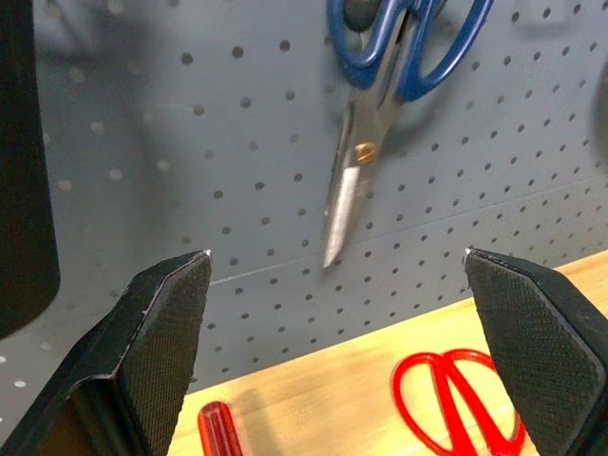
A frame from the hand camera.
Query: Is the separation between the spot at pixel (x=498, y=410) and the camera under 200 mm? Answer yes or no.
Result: No.
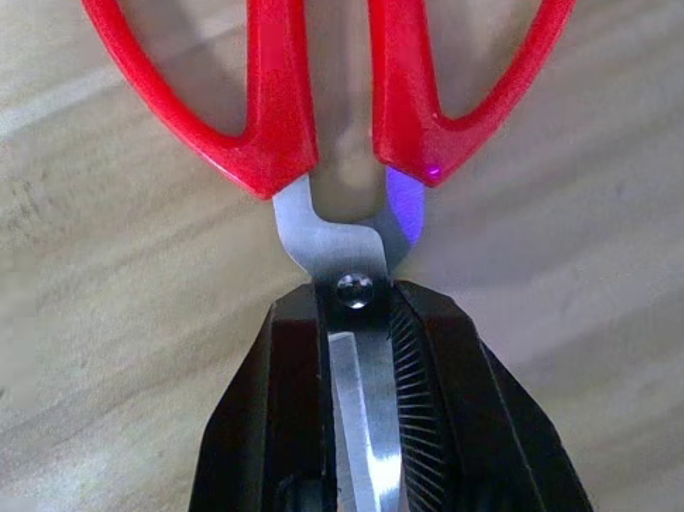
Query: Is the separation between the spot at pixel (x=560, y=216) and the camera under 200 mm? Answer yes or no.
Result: Yes.
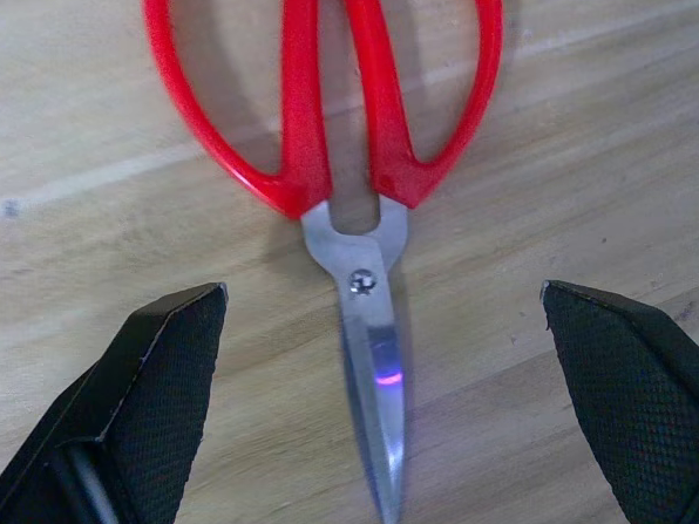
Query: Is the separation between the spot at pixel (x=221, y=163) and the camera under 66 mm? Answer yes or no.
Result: No.
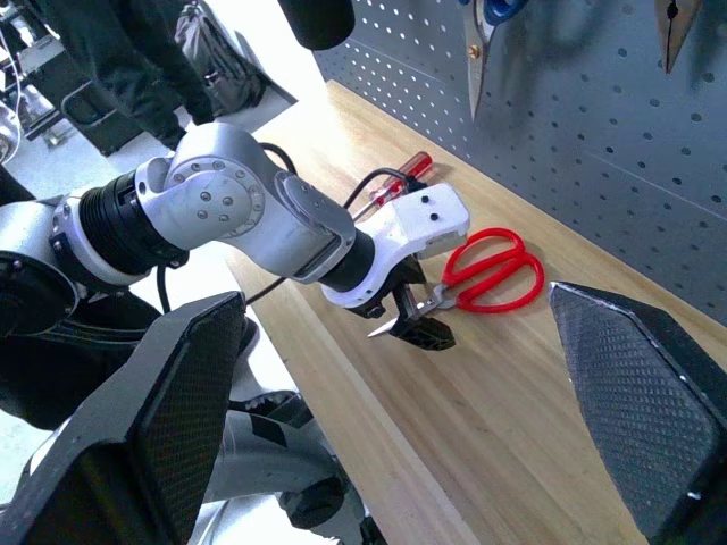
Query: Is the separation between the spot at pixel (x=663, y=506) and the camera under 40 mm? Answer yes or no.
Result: No.
